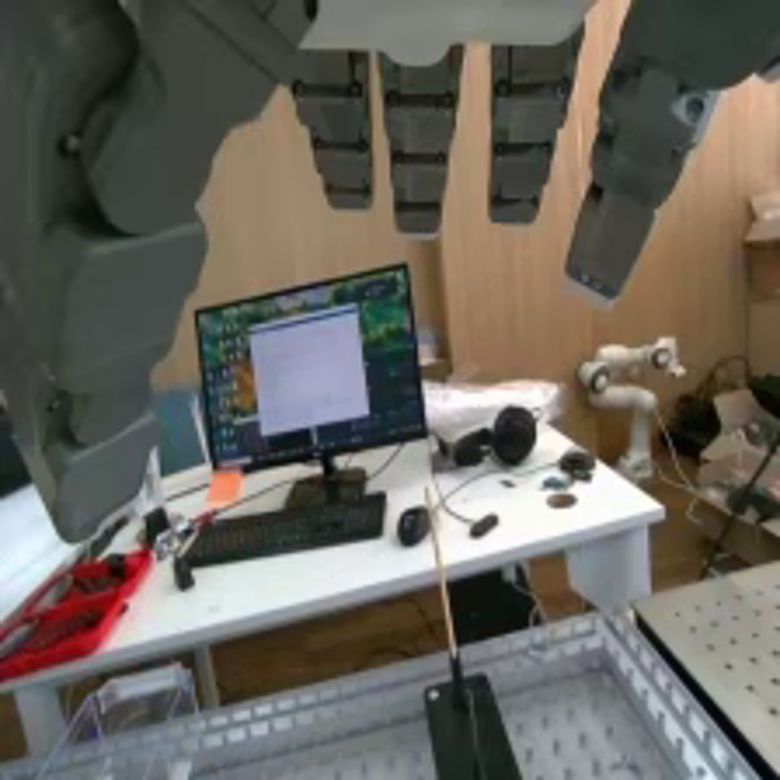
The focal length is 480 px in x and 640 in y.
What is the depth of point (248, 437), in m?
1.16
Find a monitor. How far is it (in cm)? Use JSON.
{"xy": [325, 370], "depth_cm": 114.3}
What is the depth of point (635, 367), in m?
2.71
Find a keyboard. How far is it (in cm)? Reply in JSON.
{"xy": [266, 534], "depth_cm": 101.8}
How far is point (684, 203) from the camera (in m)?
2.82
